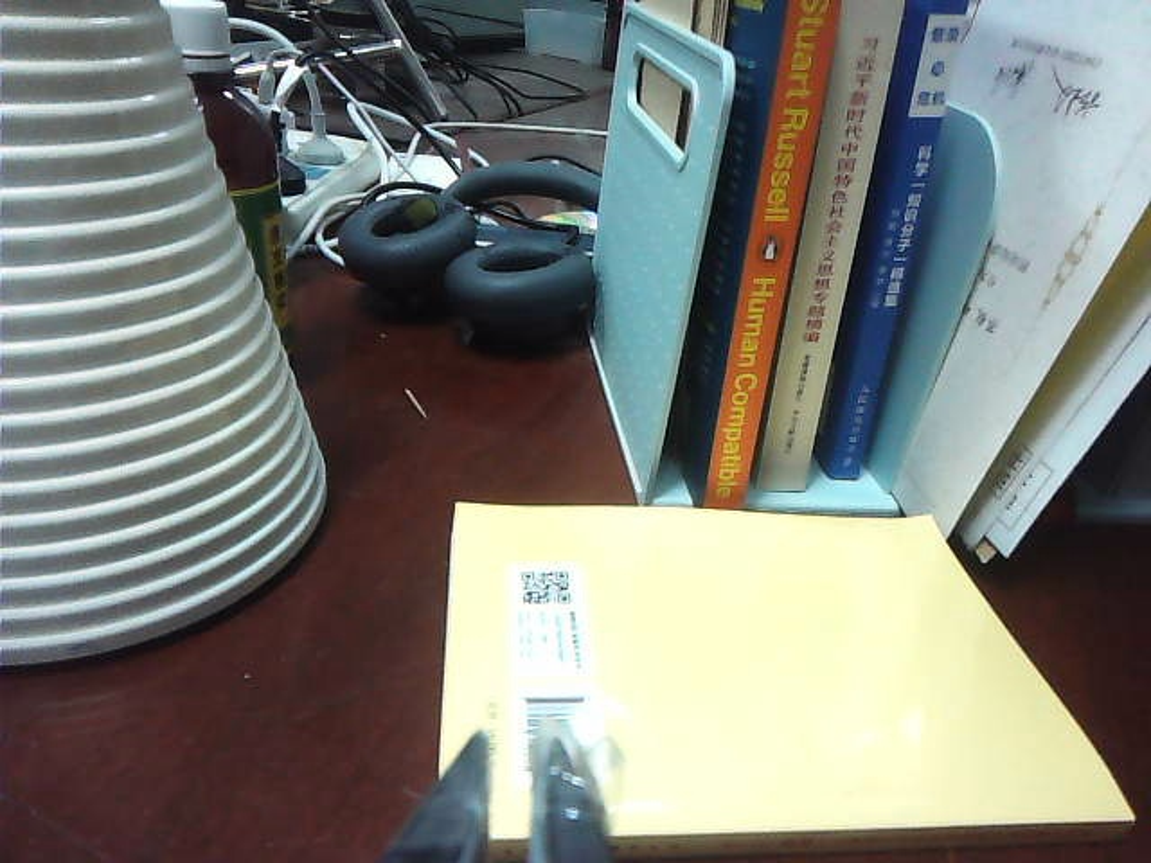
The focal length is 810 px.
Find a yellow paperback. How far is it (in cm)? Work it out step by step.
Position in the image: (776, 676)
Opposite edges: (443, 683), (1047, 683)
Span in pixels = 1047 - 443 = 604 px
Actual span ≈ 19.1 cm
Depth = focal length * actual span / span in pixels = 810 * 19.1 / 604 = 25.6 cm
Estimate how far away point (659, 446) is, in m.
0.330
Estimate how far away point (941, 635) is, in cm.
27.8
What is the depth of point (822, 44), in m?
0.255
